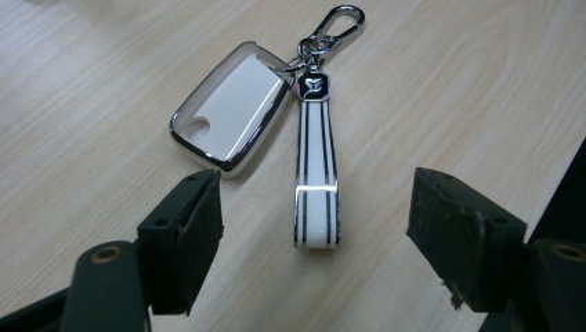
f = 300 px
Listing them left to right as the camera sees them, which should I name first, the silver keychain at column 315, row 235 or the key fob at column 224, row 118?
Answer:
the key fob
Which way should a wrist camera swing, left or right, to re-center its view from the key fob at column 224, row 118 to the silver keychain at column 315, row 235?
Answer:
right
